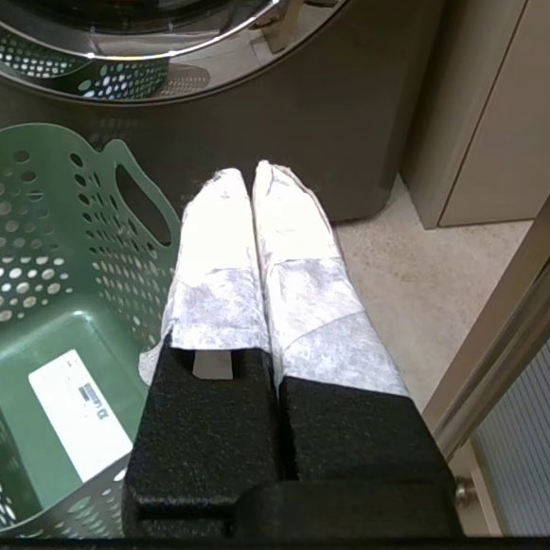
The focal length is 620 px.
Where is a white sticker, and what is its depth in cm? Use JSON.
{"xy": [80, 416], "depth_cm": 73.7}
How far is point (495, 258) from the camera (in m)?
0.847
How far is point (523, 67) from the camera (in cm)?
66.0
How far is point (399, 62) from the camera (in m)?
0.673
